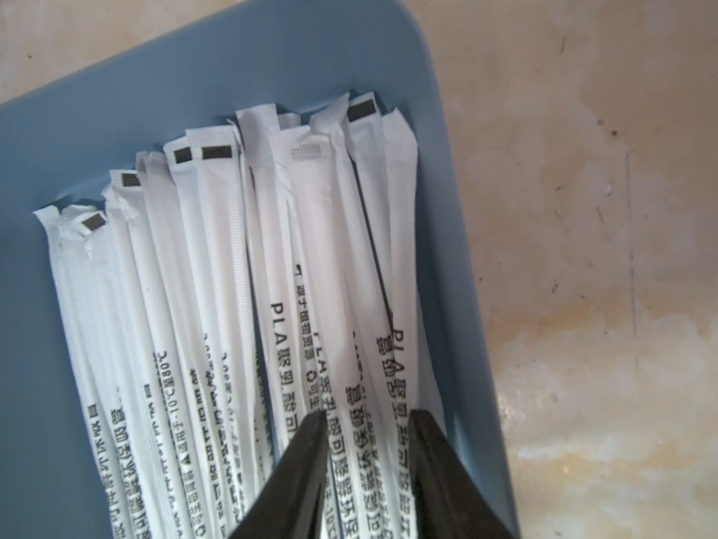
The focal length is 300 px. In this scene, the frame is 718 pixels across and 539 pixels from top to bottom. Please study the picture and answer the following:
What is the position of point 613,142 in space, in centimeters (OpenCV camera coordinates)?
(8.8, -4.1, 10.2)

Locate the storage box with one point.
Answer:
(1, 326)

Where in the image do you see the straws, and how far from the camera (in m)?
(209, 302), 0.123 m

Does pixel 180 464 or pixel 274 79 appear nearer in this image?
pixel 274 79

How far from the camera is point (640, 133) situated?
0.330 ft

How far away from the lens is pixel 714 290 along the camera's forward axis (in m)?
0.099

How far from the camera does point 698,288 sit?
0.100 metres

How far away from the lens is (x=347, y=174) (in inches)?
4.33

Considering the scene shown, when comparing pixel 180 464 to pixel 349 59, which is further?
pixel 180 464

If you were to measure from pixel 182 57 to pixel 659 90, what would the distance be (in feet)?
0.507

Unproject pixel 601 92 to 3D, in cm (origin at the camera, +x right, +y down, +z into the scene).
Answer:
(8.4, -5.7, 10.2)

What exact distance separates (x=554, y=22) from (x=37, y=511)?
0.269 meters

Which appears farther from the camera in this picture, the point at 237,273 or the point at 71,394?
the point at 71,394

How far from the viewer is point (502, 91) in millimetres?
108

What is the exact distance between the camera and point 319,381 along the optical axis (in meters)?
0.116

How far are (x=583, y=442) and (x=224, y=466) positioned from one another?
0.141m

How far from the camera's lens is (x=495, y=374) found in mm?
114

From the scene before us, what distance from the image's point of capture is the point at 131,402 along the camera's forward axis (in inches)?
5.42

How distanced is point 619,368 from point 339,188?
0.116 metres
